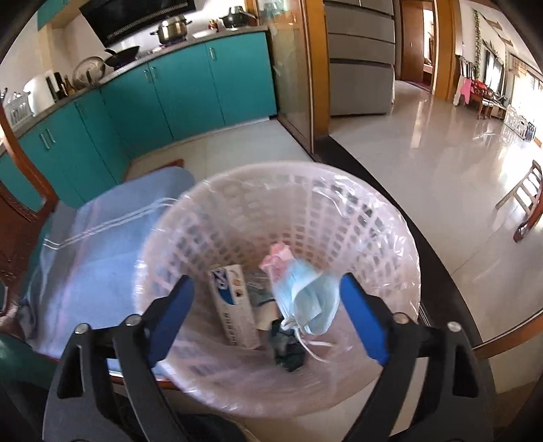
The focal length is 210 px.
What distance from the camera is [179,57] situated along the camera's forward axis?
1.006 meters

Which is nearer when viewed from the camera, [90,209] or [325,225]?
[325,225]

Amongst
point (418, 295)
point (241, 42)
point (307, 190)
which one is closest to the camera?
point (418, 295)

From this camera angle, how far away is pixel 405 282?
157 mm

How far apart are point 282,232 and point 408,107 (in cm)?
254.3

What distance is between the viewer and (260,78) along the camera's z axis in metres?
1.297

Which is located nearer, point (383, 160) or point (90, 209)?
point (90, 209)

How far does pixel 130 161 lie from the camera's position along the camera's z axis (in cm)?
142.3

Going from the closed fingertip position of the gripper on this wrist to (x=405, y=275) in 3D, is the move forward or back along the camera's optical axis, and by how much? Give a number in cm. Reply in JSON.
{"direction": "forward", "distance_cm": 3.2}

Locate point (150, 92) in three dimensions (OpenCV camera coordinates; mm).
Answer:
(-851, -924, 1117)

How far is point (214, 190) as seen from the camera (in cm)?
26.4

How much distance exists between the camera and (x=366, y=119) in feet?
4.891

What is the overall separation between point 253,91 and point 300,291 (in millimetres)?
1551

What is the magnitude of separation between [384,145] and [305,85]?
2.270 feet

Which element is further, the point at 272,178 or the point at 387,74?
the point at 387,74

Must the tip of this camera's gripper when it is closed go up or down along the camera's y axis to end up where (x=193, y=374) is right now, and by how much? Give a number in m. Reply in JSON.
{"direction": "down", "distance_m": 0.084}

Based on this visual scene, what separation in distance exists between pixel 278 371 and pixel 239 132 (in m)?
1.557

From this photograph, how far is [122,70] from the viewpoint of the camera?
897 millimetres

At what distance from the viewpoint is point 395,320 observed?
0.066 meters

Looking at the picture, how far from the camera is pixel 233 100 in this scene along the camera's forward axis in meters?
1.373

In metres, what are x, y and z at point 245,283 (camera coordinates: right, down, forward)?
(-0.036, 0.096, 0.311)

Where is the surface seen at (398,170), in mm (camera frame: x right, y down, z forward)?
(749, -289, 1015)

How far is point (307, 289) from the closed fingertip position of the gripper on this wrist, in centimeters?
13.5

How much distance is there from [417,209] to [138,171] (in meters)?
1.809

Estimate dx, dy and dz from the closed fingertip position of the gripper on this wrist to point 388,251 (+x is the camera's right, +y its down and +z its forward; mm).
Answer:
(129, -3, 70)

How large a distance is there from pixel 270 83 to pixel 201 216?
150.6 cm

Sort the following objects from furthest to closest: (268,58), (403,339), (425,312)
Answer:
(268,58) > (425,312) > (403,339)
